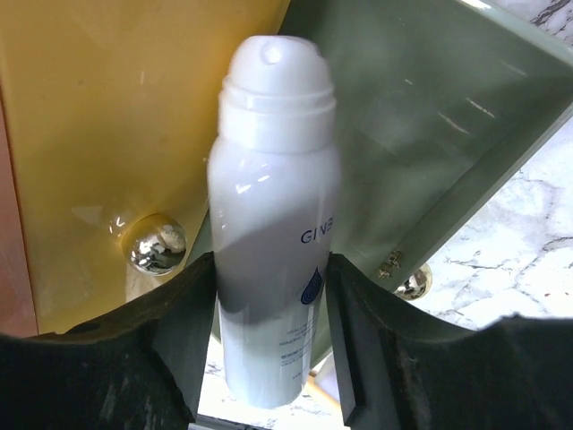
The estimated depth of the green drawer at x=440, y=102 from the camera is 17.0 cm.
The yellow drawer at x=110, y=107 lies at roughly 8.0 cm from the camera.
